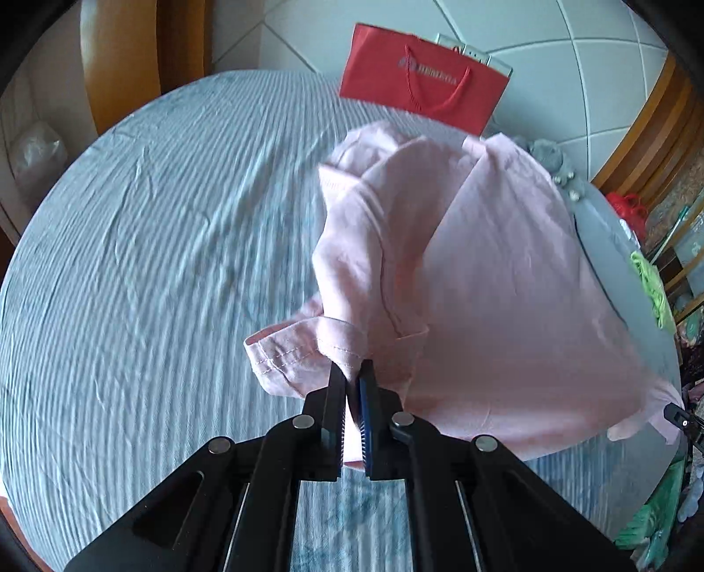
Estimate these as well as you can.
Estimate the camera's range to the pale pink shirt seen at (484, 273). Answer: The z-distance from the camera to the pale pink shirt seen at (484, 273) is 20.6 cm.
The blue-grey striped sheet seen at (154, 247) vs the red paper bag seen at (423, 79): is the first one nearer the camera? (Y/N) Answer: Y
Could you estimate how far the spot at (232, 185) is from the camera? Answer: The distance between the lens and the spot at (232, 185) is 20.6 cm.
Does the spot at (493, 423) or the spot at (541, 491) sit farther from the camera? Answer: Between the spot at (541, 491) and the spot at (493, 423), the one that lies farther from the camera is the spot at (493, 423).
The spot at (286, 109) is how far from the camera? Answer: The depth of the spot at (286, 109) is 29.6 cm.
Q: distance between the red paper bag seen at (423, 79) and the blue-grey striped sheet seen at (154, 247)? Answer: The red paper bag seen at (423, 79) and the blue-grey striped sheet seen at (154, 247) are 41.6 cm apart.
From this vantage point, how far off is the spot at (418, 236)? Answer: Measured from the camera, the spot at (418, 236) is 20.7 cm away.
